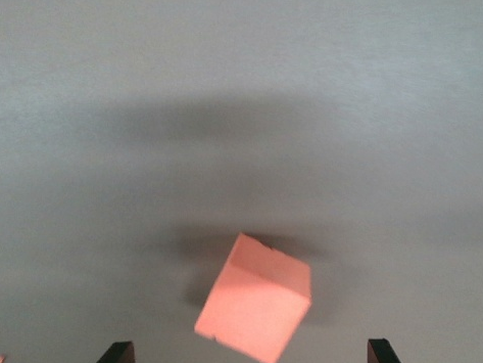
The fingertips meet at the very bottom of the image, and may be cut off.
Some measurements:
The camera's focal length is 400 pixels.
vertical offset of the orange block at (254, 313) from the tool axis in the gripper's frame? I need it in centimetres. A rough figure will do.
3 cm down.
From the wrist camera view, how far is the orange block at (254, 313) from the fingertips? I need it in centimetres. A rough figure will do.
11 cm.
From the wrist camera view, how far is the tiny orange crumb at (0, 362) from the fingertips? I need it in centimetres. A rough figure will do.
34 cm.
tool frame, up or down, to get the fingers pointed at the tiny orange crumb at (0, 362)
Down.
